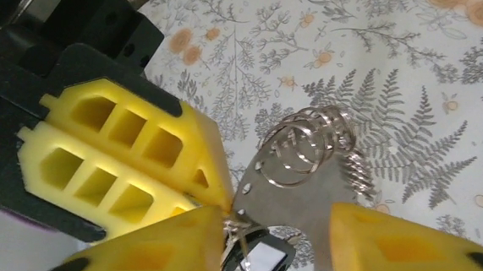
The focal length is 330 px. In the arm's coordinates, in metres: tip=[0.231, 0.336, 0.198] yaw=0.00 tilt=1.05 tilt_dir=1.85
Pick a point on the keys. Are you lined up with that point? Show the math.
Keys: pixel (256, 265)
Going straight down, the gripper lands at: (386, 262)
Offset right in the image ≈ -0.021 m
Offset up in the image ≈ -0.009 m
Image right, in the arm's axes = (cos(yaw), sin(yaw)) = (cos(0.00), sin(0.00)) = (1.000, 0.000)
Image up, in the arm's axes = (-sin(yaw), cos(yaw)) = (0.000, 1.000)
Move = offset right × image right + offset up × image up = -0.021 × (1.000, 0.000) + (-0.009) × (0.000, 1.000) = (-0.021, -0.009) m
Goal = tip + move = (0.231, 0.336) + (-0.021, -0.009) = (0.210, 0.327) m
Length of the move = √((-0.021)² + (-0.009)²) = 0.023 m
Lined up (within 0.02 m)? 0.023 ≥ 0.02, so no
